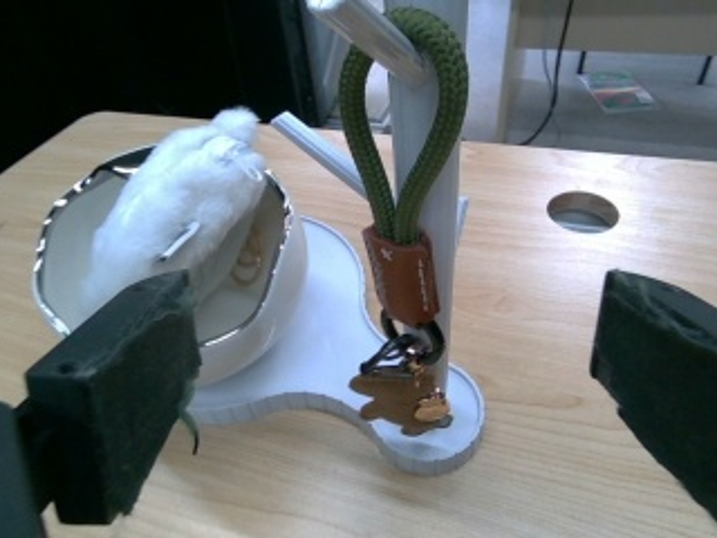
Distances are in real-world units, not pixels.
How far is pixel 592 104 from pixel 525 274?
1.675 m

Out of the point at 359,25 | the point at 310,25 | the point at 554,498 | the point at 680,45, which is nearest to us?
the point at 359,25

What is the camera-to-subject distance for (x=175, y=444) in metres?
0.261

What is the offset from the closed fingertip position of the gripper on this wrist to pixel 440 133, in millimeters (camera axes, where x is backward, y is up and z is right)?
(-10, 40, 12)

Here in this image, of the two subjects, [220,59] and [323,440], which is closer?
[323,440]

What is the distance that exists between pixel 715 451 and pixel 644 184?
368mm

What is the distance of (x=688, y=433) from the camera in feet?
0.228

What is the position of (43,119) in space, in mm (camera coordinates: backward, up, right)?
(-1157, 358, -756)

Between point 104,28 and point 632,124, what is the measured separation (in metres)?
1.590

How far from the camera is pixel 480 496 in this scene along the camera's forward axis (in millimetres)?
226

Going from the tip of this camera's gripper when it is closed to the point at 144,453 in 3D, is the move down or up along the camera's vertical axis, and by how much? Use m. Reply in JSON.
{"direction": "down", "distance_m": 0.021}

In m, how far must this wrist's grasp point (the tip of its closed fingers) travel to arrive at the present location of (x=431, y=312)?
0.053

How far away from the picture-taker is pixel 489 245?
345mm

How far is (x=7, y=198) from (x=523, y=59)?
1.400m

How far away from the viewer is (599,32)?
4.044 feet

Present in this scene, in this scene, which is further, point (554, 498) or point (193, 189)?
point (554, 498)

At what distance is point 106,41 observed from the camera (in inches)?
46.89

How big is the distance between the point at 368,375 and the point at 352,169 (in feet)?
0.265

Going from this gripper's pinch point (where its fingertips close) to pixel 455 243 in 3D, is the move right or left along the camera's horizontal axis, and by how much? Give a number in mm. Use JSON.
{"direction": "right", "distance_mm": 25}

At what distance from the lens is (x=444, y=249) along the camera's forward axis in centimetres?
16.4

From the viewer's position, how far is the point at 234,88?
4.478ft

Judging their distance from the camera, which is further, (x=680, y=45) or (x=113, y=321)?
(x=680, y=45)

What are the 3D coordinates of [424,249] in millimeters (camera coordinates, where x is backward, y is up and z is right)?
(-147, 6, 20)

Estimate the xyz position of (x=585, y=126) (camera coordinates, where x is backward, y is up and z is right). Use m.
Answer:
(-1.621, 0.475, 0.759)

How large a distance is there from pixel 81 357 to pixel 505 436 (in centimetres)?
22.6

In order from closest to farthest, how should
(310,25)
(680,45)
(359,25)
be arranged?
(359,25)
(680,45)
(310,25)

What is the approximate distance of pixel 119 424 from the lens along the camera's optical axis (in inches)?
2.58
